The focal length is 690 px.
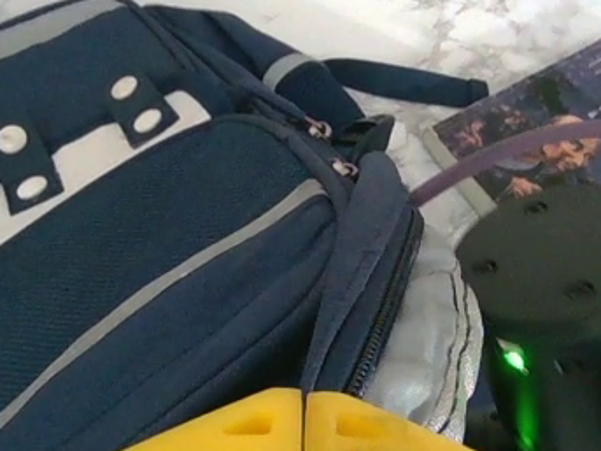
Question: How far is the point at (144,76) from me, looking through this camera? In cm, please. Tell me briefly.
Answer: It's roughly 36.8 cm from the lens.

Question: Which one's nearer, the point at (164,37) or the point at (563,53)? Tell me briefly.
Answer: The point at (164,37), by the look of it.

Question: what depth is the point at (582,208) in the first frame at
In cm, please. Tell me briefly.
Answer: Roughly 18.7 cm from the viewpoint.

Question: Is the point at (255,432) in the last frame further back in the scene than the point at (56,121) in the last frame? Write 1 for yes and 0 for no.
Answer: 0

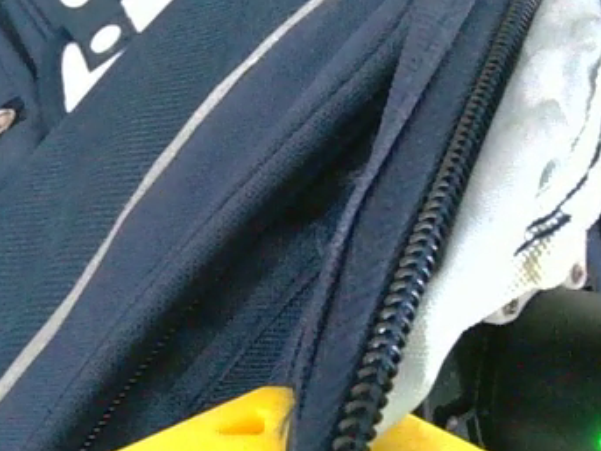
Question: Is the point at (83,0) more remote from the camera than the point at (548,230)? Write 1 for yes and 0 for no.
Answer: 1

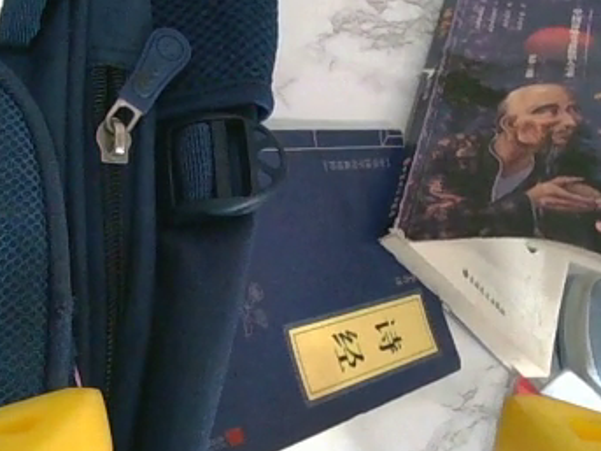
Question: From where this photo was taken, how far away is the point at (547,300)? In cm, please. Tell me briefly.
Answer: I'd estimate 41.2 cm.

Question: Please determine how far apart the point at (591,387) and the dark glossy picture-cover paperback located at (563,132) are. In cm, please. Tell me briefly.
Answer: Roughly 17.2 cm.

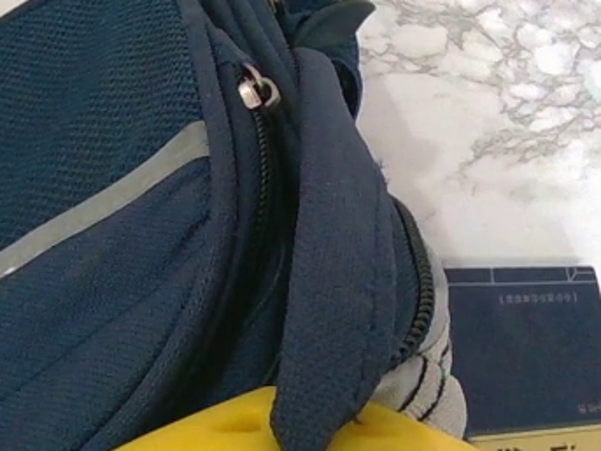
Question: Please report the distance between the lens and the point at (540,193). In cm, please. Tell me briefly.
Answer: Roughly 41.0 cm from the viewpoint.

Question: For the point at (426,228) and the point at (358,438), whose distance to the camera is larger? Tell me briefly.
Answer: the point at (426,228)

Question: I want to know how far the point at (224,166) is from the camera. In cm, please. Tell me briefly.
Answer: I'd estimate 12.1 cm.

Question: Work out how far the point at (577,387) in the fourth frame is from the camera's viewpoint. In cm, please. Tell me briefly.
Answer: Maybe 36.2 cm.

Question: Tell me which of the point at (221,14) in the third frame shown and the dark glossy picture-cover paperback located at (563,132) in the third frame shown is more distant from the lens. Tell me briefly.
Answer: The dark glossy picture-cover paperback located at (563,132) in the third frame shown, I'd say.

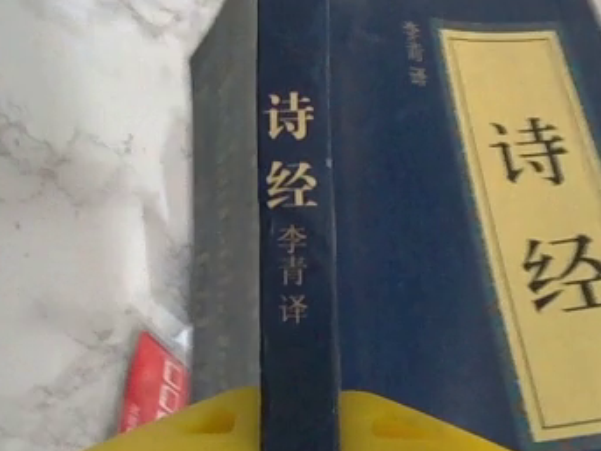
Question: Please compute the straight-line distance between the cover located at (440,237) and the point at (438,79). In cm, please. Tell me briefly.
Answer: Approximately 3.8 cm.

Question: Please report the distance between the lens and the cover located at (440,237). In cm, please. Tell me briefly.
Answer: 13.8 cm or so.

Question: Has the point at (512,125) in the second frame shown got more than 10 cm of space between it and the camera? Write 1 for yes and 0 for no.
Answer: 0

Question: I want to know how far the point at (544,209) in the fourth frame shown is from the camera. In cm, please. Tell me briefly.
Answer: Depth: 40.7 cm.

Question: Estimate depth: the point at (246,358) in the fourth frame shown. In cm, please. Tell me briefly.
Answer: I'd say 12.5 cm.

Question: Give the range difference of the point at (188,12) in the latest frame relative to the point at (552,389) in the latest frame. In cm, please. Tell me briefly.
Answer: My estimate is 39.9 cm.

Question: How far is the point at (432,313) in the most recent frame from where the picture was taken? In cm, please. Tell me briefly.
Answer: It's about 13.2 cm away.

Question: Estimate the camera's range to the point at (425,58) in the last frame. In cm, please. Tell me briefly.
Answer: 15.4 cm from the camera.

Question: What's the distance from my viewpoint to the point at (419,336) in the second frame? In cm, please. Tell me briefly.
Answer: Depth: 7.6 cm.

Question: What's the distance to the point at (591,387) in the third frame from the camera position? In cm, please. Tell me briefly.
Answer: Somewhere near 42.3 cm.

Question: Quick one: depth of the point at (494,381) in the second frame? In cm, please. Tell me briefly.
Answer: It's 18.3 cm away.

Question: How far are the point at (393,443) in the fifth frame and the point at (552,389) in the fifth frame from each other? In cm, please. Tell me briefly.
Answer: Around 6.7 cm.

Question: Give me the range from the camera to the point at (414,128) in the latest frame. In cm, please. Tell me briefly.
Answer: Close to 14.6 cm.

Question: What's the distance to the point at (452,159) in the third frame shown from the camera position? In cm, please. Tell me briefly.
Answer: 35.1 cm, roughly.

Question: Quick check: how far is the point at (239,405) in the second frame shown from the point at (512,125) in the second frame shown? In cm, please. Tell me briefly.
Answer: Just about 4.8 cm.

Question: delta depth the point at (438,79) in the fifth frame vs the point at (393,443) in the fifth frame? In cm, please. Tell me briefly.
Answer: I'd say 7.6 cm.

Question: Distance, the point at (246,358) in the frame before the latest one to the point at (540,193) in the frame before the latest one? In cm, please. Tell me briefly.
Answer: I get 32.6 cm.

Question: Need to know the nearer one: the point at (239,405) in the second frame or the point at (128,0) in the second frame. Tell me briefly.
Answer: The point at (239,405) in the second frame is the nearer one.

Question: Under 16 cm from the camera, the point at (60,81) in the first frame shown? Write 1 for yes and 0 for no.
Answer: 0

